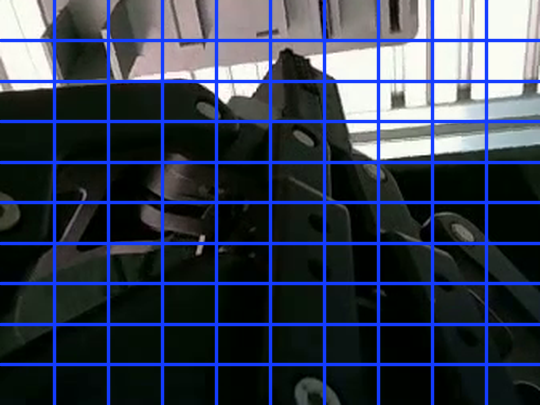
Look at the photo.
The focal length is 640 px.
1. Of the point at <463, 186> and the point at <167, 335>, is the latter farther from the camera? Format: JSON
{"estimate": false}
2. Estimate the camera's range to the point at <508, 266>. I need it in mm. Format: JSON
{"estimate_mm": 116}
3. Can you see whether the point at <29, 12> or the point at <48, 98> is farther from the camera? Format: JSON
{"estimate": "point at <29, 12>"}
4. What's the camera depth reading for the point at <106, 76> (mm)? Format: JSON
{"estimate_mm": 336}
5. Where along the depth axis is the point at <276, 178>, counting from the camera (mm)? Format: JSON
{"estimate_mm": 102}
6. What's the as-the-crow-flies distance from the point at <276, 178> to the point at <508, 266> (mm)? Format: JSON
{"estimate_mm": 47}
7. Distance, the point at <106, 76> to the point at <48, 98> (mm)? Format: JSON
{"estimate_mm": 254}
